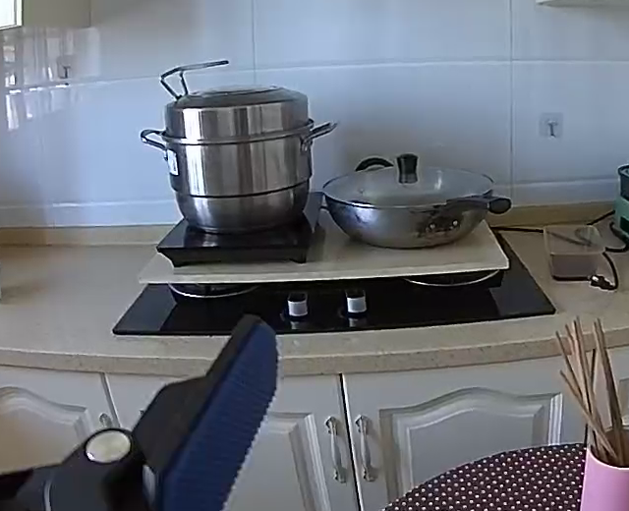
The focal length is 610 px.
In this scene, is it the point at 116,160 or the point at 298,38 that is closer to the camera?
the point at 298,38

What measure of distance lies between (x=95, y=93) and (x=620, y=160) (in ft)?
4.30

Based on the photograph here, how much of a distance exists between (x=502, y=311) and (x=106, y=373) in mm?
674

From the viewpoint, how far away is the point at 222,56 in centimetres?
134.1

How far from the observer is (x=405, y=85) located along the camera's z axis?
4.343 ft

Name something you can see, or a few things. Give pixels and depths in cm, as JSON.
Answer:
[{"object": "lidded wok", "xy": [409, 206], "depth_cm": 98.6}, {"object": "pink cup", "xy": [617, 483], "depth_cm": 55.1}, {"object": "steel steamer pot", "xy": [237, 162], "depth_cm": 103.7}, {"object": "kitchen counter", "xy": [65, 305], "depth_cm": 114.5}]

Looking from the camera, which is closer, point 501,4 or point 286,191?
point 286,191

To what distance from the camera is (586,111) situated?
129.9 centimetres

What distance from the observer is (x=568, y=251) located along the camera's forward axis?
1.11 metres

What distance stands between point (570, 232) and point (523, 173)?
23.1cm

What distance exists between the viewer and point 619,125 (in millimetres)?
1302

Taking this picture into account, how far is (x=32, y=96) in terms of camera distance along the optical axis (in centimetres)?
141.7

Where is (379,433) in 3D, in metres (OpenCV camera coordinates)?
(0.096, 0.293, 0.962)

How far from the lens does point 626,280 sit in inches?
39.98

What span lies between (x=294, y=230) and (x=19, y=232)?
0.89 meters

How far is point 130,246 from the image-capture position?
57.05 inches

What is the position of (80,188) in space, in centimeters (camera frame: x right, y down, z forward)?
(-61.5, -15.1, 148.6)

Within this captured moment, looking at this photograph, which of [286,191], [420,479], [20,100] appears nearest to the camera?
[420,479]
